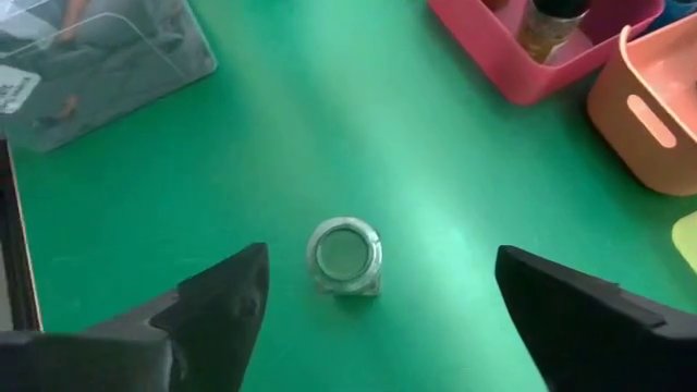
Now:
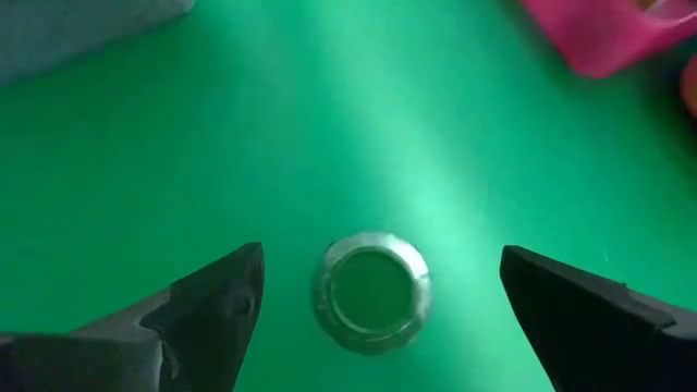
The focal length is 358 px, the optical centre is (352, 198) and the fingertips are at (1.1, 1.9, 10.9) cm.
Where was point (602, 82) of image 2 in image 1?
[529, 108]
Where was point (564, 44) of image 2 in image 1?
[498, 81]
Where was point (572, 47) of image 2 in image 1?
[503, 84]
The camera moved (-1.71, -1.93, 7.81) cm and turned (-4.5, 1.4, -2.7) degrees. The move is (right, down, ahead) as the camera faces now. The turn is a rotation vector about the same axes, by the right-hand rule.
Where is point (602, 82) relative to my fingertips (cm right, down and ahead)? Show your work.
In image 1: (529, 108)
Lens distortion: small
With the camera's turn undone = (529, 108) rotated by (4.5, -1.4, 2.7) degrees = (527, 87)
Disparity in x = 527 - 602 = -75 px
Pixels from centre = 527 - 352 = 175 px
Depth = (focal length · move right - pixels from centre · move ahead) / disparity = (358 · (-1.71) - 175 · 7.81) / (-75) = (-612.18 - 1366.75) / (-75) = -1978.93 / (-75) = 26.4 cm
Right of the camera ≈ 18.7 cm
Down from the camera ≈ -8.7 cm
Offset = (right, down, depth) - fingertips = (18.7, -8.7, 26.4) - (1.1, 1.9, 10.9) = (17.6, -10.6, 15.5) cm
If I closed now, would that point be between the fingertips? no
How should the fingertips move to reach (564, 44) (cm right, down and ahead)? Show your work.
In image 1: (498, 81)
Lens distortion: small
With the camera's turn undone = (498, 81) rotated by (4.5, -1.4, 2.7) degrees = (498, 57)
Disparity in x = 498 - 564 = -66 px
Pixels from centre = 498 - 352 = 146 px
Depth = (focal length · move right - pixels from centre · move ahead) / disparity = (358 · (-1.71) - 146 · 7.81) / (-66) = (-612.18 - 1140.26) / (-66) = -1752.44 / (-66) = 26.6 cm
Right of the camera ≈ 16.0 cm
Down from the camera ≈ -11.6 cm
Offset = (right, down, depth) - fingertips = (16.0, -11.6, 26.6) - (1.1, 1.9, 10.9) = (14.9, -13.5, 15.7) cm
If I closed now, would that point be between the fingertips? no
